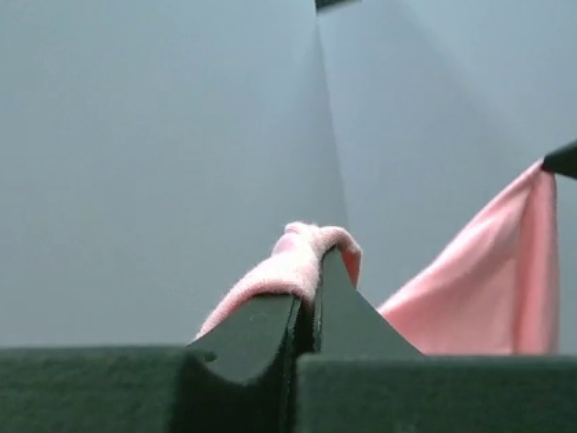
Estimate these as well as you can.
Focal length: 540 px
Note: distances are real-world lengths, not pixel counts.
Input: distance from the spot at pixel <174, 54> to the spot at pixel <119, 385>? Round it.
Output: 87 cm
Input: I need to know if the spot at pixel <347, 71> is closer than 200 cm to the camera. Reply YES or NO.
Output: YES
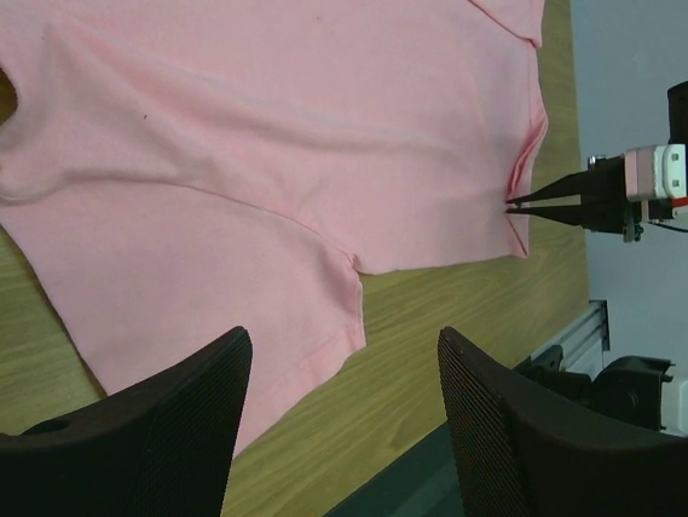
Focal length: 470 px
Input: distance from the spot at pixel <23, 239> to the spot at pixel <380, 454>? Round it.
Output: 29 cm
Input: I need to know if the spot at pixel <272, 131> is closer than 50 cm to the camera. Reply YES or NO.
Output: YES
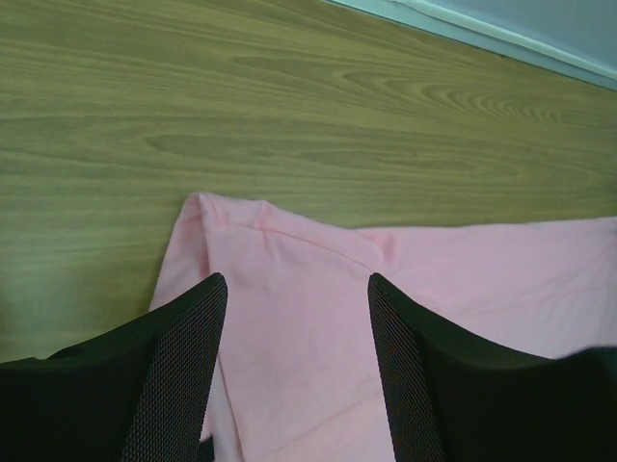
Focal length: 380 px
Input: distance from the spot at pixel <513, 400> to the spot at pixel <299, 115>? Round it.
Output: 29 cm
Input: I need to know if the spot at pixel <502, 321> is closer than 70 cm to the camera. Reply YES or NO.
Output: YES
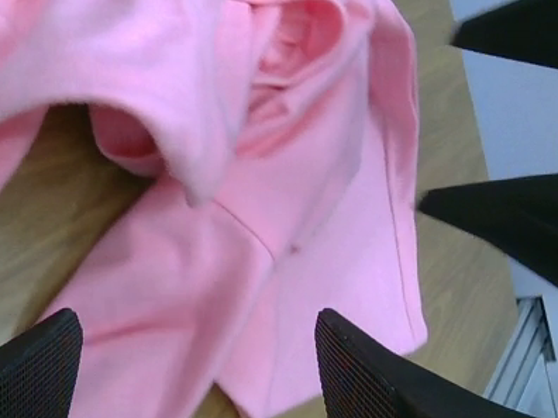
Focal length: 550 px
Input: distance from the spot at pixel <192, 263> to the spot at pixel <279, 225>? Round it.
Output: 4 cm
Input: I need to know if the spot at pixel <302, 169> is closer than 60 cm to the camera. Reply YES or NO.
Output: YES
